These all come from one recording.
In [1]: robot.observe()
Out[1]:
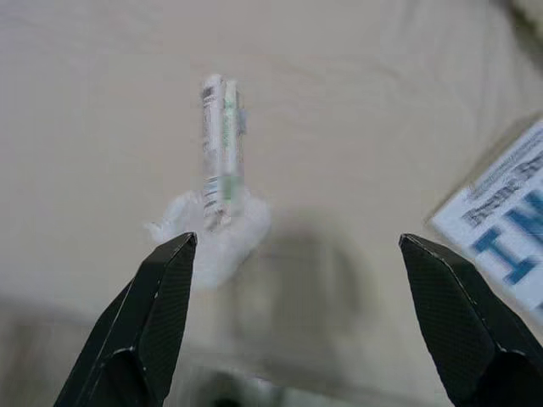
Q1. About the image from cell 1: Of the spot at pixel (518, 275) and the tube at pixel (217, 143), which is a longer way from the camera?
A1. The tube at pixel (217, 143)

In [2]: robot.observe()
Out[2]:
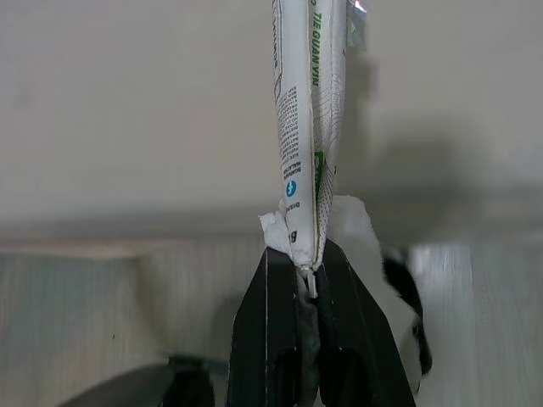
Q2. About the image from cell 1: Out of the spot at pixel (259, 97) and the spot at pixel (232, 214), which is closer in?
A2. The spot at pixel (232, 214)

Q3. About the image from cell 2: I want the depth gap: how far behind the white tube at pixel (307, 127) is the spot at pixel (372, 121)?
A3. Approx. 0.136 m

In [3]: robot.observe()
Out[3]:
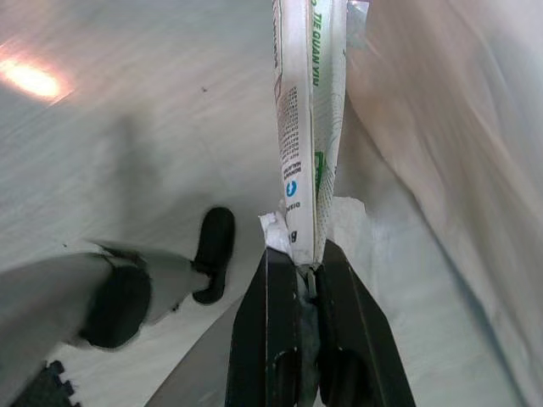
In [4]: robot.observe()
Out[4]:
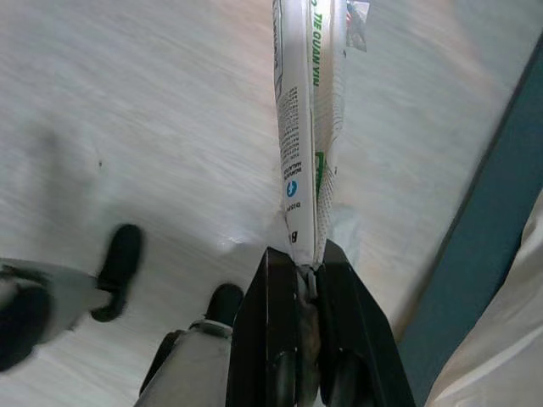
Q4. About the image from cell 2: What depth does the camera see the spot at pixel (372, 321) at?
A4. Approx. 0.068 m

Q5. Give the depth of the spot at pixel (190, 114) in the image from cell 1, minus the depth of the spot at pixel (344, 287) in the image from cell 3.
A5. 0.297 m

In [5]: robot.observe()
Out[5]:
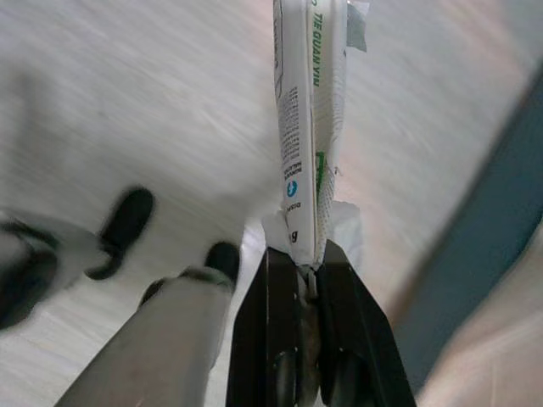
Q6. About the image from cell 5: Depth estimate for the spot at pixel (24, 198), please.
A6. Approx. 0.630 m

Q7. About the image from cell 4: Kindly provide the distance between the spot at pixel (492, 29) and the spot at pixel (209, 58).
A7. Approx. 0.693 m

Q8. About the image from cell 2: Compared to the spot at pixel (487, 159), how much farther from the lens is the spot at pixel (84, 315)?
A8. Approx. 0.690 m

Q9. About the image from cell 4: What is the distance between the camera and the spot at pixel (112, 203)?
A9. Approx. 0.682 m

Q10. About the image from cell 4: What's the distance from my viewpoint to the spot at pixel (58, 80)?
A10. Approx. 0.692 m

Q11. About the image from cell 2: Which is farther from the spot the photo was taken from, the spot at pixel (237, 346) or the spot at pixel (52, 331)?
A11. The spot at pixel (52, 331)

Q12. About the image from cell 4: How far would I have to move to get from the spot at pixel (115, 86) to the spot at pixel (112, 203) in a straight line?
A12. Approx. 0.236 m

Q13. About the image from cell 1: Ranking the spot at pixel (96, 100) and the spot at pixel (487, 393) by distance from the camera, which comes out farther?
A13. The spot at pixel (96, 100)

